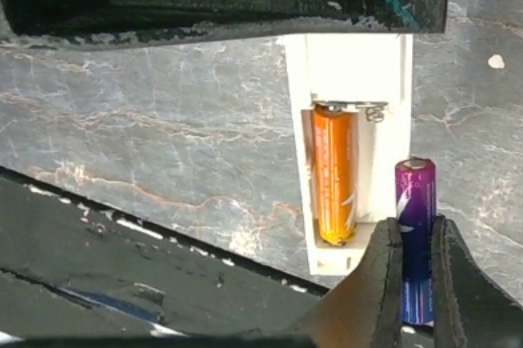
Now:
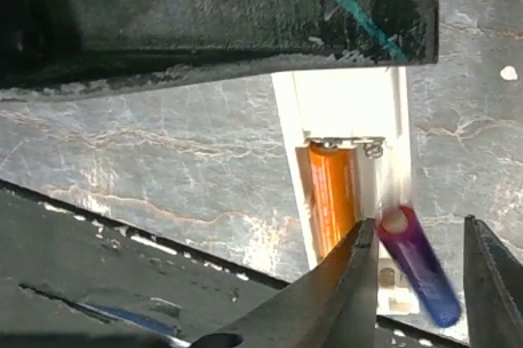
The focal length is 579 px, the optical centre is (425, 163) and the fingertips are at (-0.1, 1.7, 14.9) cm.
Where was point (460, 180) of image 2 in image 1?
[447, 166]
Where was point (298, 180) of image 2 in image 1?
[300, 144]
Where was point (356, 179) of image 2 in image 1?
[357, 143]
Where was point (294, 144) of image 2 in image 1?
[300, 107]
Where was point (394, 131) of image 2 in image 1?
[397, 97]
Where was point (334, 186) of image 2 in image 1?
[336, 147]
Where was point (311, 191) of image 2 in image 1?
[313, 153]
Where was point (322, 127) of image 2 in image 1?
[328, 91]
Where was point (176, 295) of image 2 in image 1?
[161, 280]
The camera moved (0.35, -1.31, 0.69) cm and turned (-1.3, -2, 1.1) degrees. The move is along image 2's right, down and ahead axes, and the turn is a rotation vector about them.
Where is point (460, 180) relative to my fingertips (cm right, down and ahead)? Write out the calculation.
Same point in image 1: (447, 166)
Lens distortion: small
Without the rotation = (447, 166) rotated by (1.3, 2, -1.1) degrees = (467, 152)
Disparity in y = 152 − 180 = -28 px
Pixels from centre = 152 − 163 = -11 px
Depth = (focal length × move down − pixels from centre × move ahead) ÷ disparity = (579 × (-1.31) − (-11) × 0.69) ÷ (-28) = (-758.49 − (-7.59)) ÷ (-28) = -750.9 ÷ (-28) = 26.8 cm
Right of the camera = (x − centre x) × depth ÷ focal length = (460 − 425) × 26.8 ÷ 579 = 1.6 cm
Down from the camera = (y − centre y) × depth ÷ focal length = (180 − 163) × 26.8 ÷ 579 = 0.8 cm
From the fingertips = (right, down, depth) − fingertips = (1.6, 0.8, 26.8) − (-0.1, 1.7, 14.9) = (1.7, -0.9, 11.9) cm
Between the fingers? no
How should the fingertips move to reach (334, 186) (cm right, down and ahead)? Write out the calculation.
Same point in image 1: (336, 147)
Lens distortion: small
Without the rotation = (336, 147) rotated by (1.3, 2, -1.1) degrees = (356, 135)
Disparity in y = 135 − 186 = -51 px
Pixels from centre = 135 − 163 = -28 px
Depth = (focal length × move down − pixels from centre × move ahead) ÷ disparity = (579 × (-1.31) − (-28) × 0.69) ÷ (-51) = (-758.49 − (-19.32)) ÷ (-51) = -739.17 ÷ (-51) = 14.5 cm
Right of the camera = (x − centre x) × depth ÷ focal length = (334 − 425) × 14.5 ÷ 579 = -2.3 cm
Down from the camera = (y − centre y) × depth ÷ focal length = (186 − 163) × 14.5 ÷ 579 = 0.6 cm
From the fingertips = (right, down, depth) − fingertips = (-2.3, 0.6, 14.5) − (-0.1, 1.7, 14.9) = (-2.2, -1.1, -0.4) cm
Between the fingers? maybe
